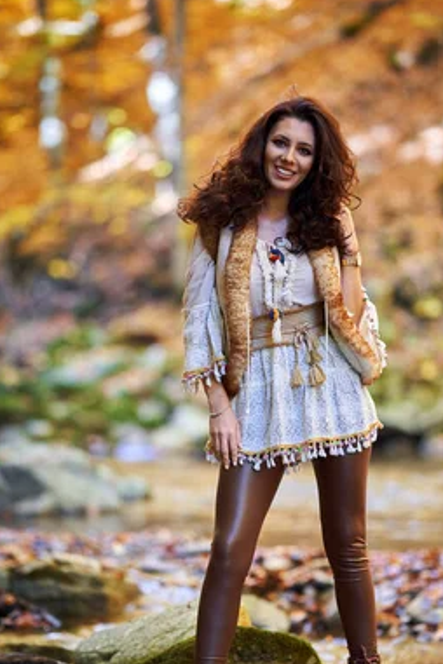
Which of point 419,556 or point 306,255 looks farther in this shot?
point 419,556

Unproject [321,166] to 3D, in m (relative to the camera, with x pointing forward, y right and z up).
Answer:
(4.25, 0.34, 0.55)

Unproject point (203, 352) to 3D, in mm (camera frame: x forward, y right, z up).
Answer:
(4147, -60, -69)

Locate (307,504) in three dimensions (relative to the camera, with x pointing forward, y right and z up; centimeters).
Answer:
(1253, 87, -173)

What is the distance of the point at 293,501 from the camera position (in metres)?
12.9

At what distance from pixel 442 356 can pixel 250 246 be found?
16035 mm

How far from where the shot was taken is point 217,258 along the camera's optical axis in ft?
13.8

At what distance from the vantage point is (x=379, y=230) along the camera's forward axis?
2370 cm

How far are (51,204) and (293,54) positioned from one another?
618cm

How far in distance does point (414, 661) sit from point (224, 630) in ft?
8.03

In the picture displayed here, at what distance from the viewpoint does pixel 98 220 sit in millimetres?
29447

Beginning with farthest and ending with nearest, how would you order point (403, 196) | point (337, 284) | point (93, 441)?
point (403, 196), point (93, 441), point (337, 284)

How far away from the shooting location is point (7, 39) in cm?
2700

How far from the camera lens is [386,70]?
26.0 m

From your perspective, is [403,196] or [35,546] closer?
[35,546]

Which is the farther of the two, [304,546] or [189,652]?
[304,546]

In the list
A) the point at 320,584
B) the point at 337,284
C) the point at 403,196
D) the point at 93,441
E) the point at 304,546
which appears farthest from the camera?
the point at 403,196

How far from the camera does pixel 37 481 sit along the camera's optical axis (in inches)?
500

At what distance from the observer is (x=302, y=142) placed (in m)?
4.23

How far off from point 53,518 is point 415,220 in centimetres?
1279

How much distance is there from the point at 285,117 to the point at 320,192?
0.91 ft

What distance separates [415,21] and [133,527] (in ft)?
53.8

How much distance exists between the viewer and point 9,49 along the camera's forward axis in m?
27.2
